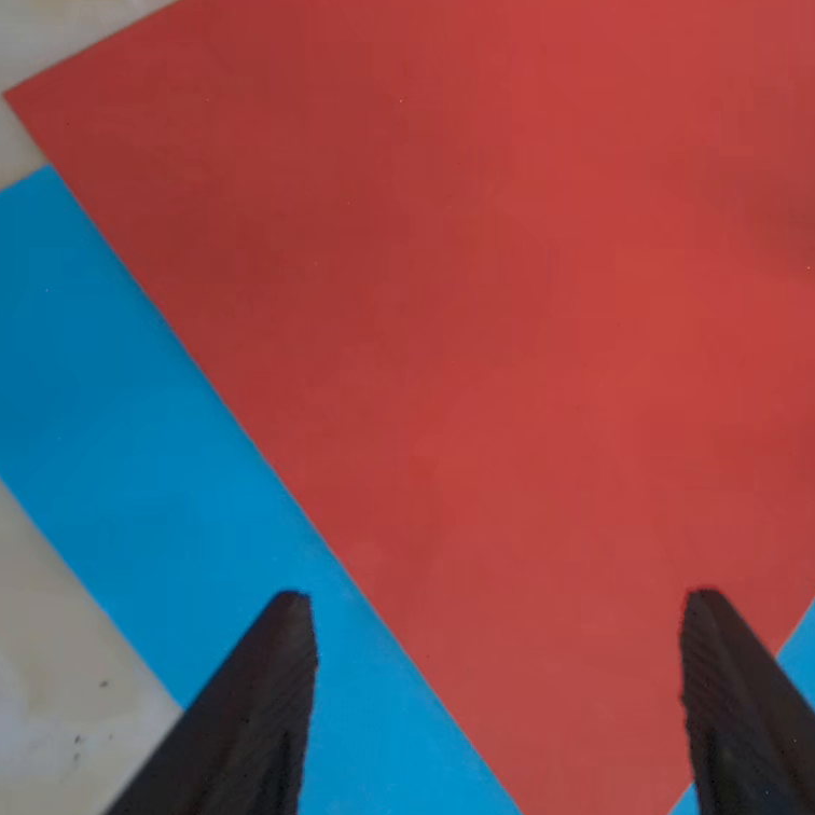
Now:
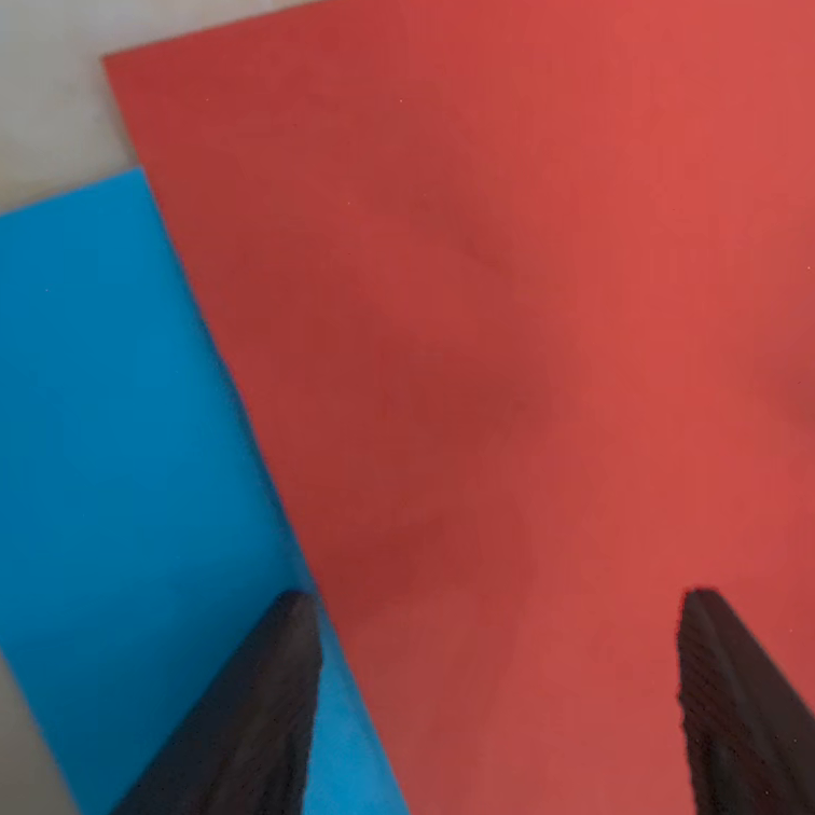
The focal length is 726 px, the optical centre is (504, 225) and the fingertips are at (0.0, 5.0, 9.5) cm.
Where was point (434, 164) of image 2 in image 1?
[304, 103]
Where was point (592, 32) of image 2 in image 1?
out of view
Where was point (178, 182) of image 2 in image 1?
[88, 161]
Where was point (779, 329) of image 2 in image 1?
[681, 181]
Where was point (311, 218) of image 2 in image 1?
[199, 170]
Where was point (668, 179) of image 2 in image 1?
[535, 69]
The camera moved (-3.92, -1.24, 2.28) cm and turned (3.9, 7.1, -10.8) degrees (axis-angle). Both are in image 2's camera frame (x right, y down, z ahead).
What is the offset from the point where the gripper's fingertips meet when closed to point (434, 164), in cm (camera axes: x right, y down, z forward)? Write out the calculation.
Match in image 1: (304, 103)
Lens distortion: small
Without the rotation = (304, 103) rotated by (-3.9, -7.1, 10.8) degrees = (230, 104)
Shift in x = 230 - 434 = -204 px
Pixels from centre = 230 - 504 = -274 px
Depth = (focal length * move right - pixels from centre * move ahead) / shift = (726 * (-3.92) - (-274) * 2.28) / (-204) = (-2845.92 - (-624.72)) / (-204) = -2221.2 / (-204) = 10.9 cm
Right of the camera = (x - centre x) * depth / focal length = (434 - 504) * 10.9 / 726 = -1.1 cm
Down from the camera = (y - centre y) * depth / focal length = (164 - 225) * 10.9 / 726 = -0.9 cm
From the fingertips = (right, down, depth) - fingertips = (-1.1, -0.9, 10.9) - (0.0, 5.0, 9.5) = (-1.1, -5.9, 1.4) cm
Would closing now pinch that exact spot? no
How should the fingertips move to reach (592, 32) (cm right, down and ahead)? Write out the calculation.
Match in image 1: out of view, so can't triangulate
Depth by eye ≈ 12.7 cm
Right of the camera ≈ 1.5 cm
Down from the camera ≈ -3.2 cm
From the fingertips = (right, down, depth) - fingertips = (1.5, -3.2, 12.7) - (0.0, 5.0, 9.5) = (1.5, -8.2, 3.2) cm
Would closing now pinch that exact spot? no
